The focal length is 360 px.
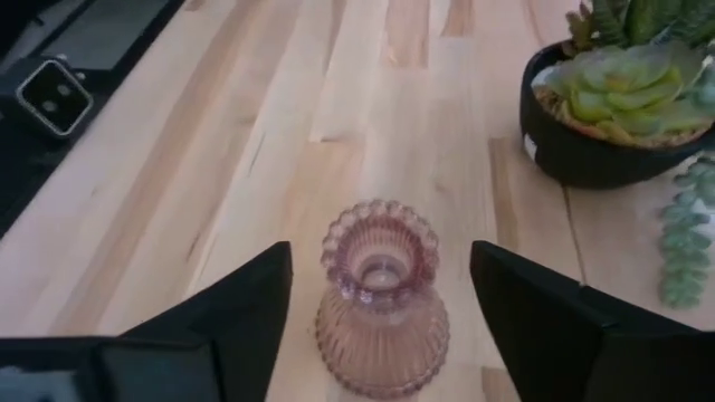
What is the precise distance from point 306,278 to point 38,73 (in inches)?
9.56

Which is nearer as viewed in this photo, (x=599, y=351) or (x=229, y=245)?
(x=599, y=351)

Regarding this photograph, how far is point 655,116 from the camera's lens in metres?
0.17

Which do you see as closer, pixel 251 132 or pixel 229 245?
pixel 229 245

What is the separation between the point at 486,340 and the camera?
0.19 m

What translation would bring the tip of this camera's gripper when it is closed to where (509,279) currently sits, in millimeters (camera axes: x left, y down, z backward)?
(-26, 0, 23)

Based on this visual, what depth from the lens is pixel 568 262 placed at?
0.674ft

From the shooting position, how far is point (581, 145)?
0.19 m

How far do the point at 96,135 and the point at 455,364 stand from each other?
31.0cm

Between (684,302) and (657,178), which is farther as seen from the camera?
(657,178)

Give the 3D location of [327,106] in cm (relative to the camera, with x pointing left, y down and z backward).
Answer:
(2.3, -7.5, -29.3)

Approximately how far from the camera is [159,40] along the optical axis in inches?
14.37

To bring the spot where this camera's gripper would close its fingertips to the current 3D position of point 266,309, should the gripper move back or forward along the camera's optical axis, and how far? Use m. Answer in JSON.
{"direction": "back", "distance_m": 0.028}

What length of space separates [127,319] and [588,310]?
22.3 cm

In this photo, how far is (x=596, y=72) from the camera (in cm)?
18.3

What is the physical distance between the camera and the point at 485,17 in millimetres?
352

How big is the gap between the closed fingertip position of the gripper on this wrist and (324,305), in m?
0.10

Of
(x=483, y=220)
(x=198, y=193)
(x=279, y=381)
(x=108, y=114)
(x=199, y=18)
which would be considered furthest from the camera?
(x=199, y=18)

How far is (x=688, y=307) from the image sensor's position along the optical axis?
0.19 metres

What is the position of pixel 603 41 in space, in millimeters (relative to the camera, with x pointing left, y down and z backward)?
(-138, -88, -201)

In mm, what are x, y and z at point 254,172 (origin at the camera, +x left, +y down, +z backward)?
(72, -20, -259)

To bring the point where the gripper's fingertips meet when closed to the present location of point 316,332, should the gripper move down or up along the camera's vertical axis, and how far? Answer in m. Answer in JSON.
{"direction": "down", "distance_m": 0.051}

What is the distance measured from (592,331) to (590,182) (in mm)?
181

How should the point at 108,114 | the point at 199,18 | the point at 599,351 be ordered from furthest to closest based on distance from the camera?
the point at 199,18 > the point at 108,114 > the point at 599,351

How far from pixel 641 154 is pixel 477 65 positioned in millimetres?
166

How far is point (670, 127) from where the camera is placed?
6.79 inches

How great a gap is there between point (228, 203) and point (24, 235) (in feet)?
0.45
